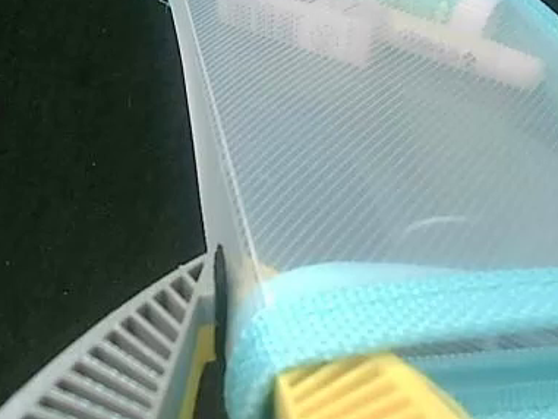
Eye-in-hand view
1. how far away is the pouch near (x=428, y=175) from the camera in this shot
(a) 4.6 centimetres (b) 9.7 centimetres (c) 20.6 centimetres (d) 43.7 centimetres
(c) 20.6 centimetres
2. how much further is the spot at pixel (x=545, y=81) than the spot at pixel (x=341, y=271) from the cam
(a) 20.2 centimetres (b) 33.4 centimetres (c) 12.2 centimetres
(c) 12.2 centimetres
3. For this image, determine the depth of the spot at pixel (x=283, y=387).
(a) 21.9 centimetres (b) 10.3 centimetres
(b) 10.3 centimetres
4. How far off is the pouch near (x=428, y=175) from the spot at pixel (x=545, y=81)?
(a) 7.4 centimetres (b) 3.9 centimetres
(a) 7.4 centimetres
